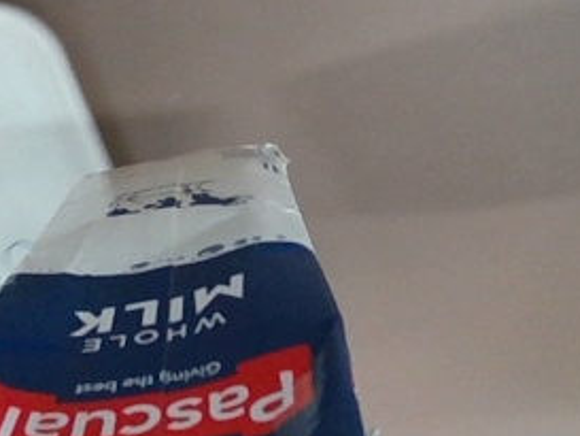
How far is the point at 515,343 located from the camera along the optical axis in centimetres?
44.3

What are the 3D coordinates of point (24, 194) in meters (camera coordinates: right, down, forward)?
(-0.134, -0.012, 0.405)

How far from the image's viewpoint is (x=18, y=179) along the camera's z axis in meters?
0.401

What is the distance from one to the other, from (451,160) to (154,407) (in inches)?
11.35

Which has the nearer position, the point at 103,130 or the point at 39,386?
the point at 39,386

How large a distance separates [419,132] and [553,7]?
3.04 inches

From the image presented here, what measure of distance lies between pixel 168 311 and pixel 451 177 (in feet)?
0.851

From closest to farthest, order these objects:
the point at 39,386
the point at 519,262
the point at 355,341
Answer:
the point at 39,386 < the point at 519,262 < the point at 355,341

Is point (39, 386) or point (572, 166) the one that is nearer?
point (39, 386)

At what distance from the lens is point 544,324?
436 mm

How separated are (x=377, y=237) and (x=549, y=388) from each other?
134 mm

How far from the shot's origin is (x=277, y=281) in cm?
17.1

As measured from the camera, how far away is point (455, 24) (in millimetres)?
363

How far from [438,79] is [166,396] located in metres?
0.275

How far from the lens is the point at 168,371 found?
139 mm

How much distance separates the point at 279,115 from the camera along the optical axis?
387 mm

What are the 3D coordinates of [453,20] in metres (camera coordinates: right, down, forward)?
(0.070, -0.085, 0.362)

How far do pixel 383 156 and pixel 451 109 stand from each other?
38 mm

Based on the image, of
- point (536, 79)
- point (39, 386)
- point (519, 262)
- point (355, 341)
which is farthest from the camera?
point (355, 341)

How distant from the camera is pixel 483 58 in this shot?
370mm

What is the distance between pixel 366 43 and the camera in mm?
369

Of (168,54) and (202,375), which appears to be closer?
(202,375)

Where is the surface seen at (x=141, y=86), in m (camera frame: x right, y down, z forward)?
(-0.070, -0.062, 0.383)
